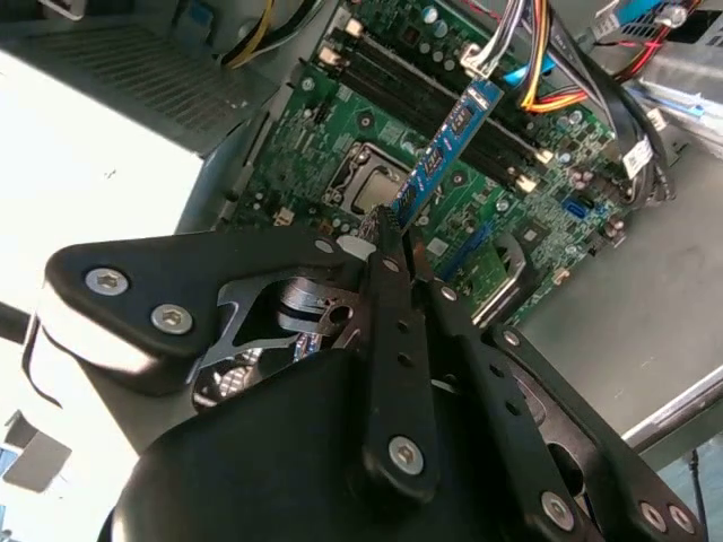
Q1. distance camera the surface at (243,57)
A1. Roughly 26.2 centimetres

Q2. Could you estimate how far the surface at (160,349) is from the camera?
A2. Roughly 6.9 centimetres

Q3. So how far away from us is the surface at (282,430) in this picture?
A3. Roughly 6.8 centimetres

